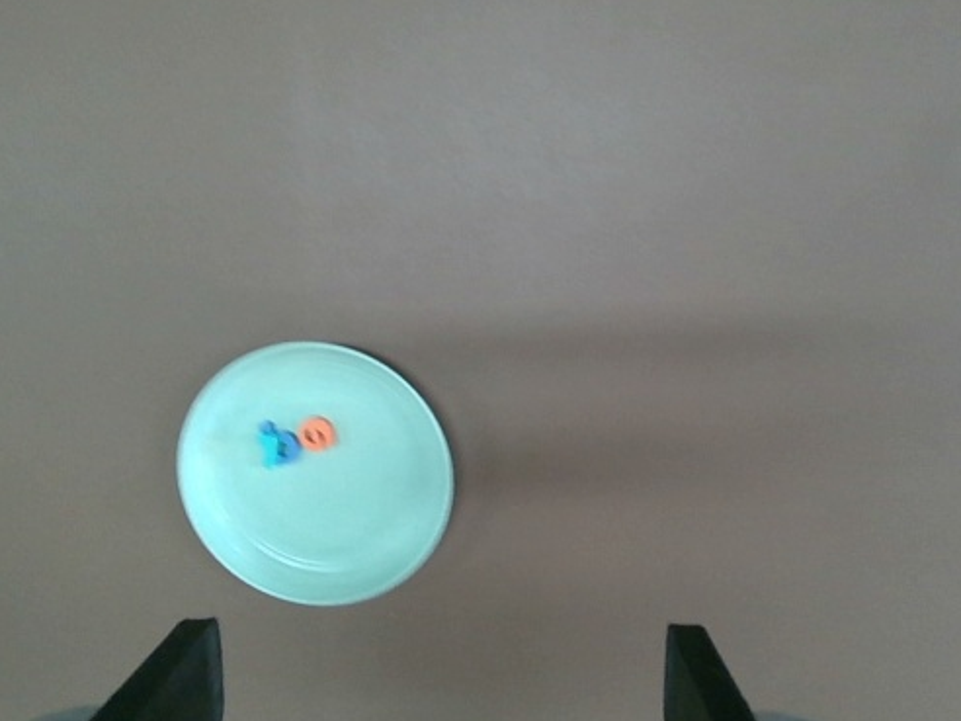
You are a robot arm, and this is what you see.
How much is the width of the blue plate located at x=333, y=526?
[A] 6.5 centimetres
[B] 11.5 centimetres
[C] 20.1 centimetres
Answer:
C
